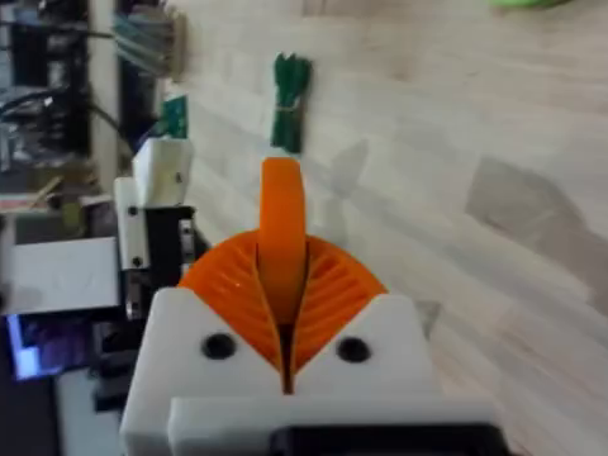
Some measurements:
Q: Could you figure out which of the vegetable at pixel column 289, row 86 and the spot at pixel column 426, row 89 is farther away?
A: The vegetable at pixel column 289, row 86 is further.
Q: Between the vegetable at pixel column 289, row 86 and the spot at pixel column 96, row 438, how far is it? Use centimetres.
A: It's about 329.2 centimeters.
Q: How far is the spot at pixel column 556, row 22 to the spot at pixel column 278, row 272? Use centimetres.
A: Best guess: 21.7 centimeters.
Q: Which object has the greater depth, the spot at pixel column 17, row 409 or the spot at pixel column 67, row 293?
A: That would be the spot at pixel column 17, row 409.
Q: Could you work out the distance between the spot at pixel column 478, row 48 and the spot at pixel column 67, row 293? Use centimetres.
A: 34.6 centimeters
Q: Please verify whether the lens is less than 50 centimeters from the spot at pixel column 478, row 48.
A: yep
Q: i need the depth for the spot at pixel column 96, row 438
Use centimetres.
A: 302.7 centimeters, roughly.
Q: I want to know how far the spot at pixel column 556, row 22 is from the camera. Use centimetres.
A: 25.6 centimeters from the camera.
